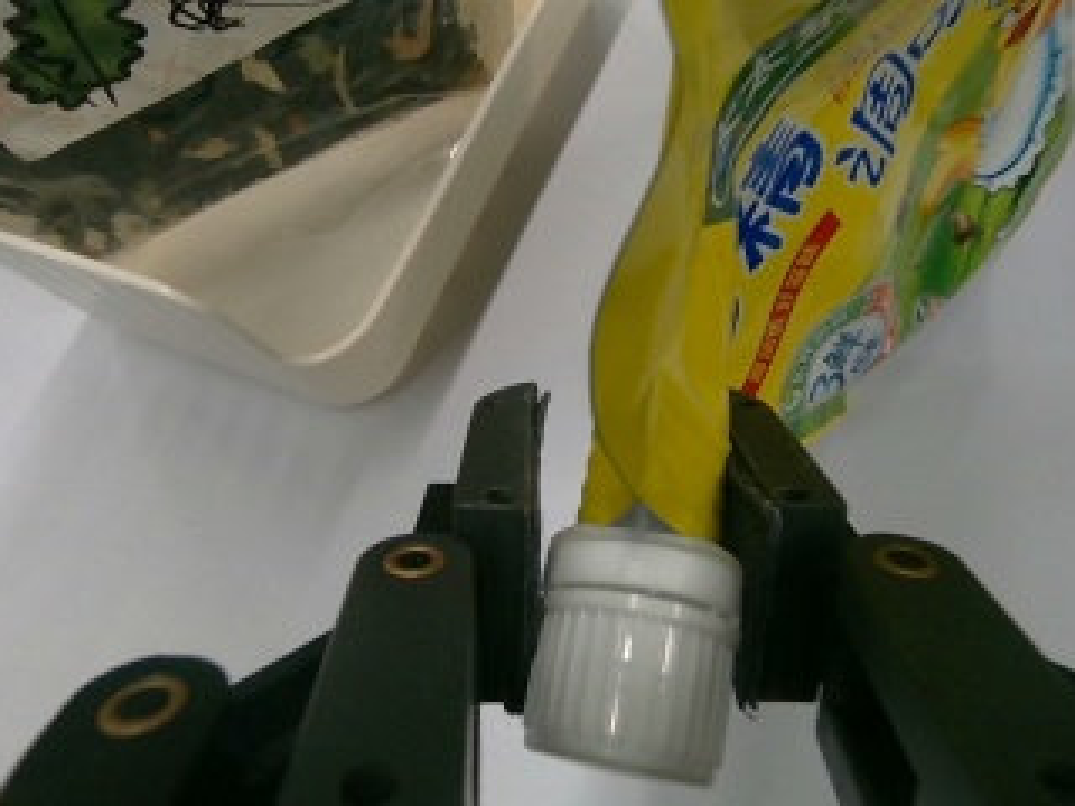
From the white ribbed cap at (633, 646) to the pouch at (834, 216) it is 0.087 meters.
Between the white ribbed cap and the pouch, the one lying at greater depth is the pouch.
